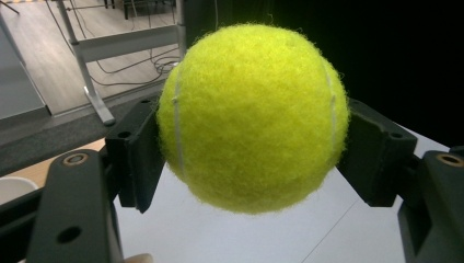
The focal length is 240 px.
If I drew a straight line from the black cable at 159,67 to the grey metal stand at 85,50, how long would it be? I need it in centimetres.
~74.0 centimeters.
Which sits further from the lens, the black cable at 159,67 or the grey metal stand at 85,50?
The black cable.
